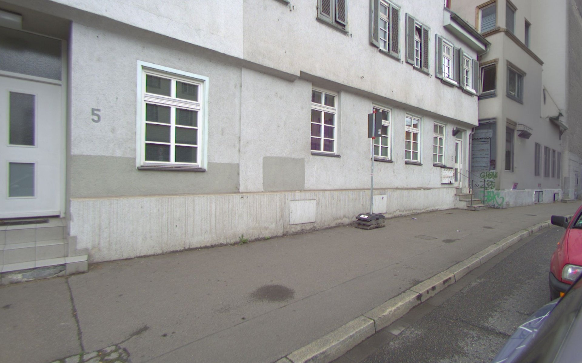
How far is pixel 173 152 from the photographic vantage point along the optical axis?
17.5 feet

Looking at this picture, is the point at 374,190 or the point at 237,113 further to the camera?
the point at 374,190

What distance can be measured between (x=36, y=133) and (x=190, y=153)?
232 centimetres

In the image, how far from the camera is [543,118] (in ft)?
48.3

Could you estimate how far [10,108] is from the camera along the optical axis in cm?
556

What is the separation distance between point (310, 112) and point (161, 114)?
3.83m

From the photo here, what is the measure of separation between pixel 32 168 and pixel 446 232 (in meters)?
8.40

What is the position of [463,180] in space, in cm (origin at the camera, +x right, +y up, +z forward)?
(790, -10, 1352)

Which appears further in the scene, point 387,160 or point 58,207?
point 387,160

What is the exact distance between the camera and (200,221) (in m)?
5.35

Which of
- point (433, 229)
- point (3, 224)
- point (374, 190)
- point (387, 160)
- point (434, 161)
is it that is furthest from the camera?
point (434, 161)

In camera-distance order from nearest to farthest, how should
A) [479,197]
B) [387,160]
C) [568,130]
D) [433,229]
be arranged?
[433,229], [387,160], [479,197], [568,130]

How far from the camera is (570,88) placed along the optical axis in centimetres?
1681

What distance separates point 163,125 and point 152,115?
9.2 inches

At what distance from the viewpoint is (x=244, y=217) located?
19.5 ft

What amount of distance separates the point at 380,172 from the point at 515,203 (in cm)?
847

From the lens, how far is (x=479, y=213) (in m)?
10.9

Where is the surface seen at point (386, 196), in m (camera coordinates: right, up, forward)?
(3.04, -0.54, 9.22)

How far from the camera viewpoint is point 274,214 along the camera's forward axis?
6387 mm

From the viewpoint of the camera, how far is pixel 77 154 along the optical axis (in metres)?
4.35

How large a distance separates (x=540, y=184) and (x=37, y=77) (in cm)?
1971

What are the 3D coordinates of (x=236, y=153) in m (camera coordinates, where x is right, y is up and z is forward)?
(-1.01, 0.47, 6.04)
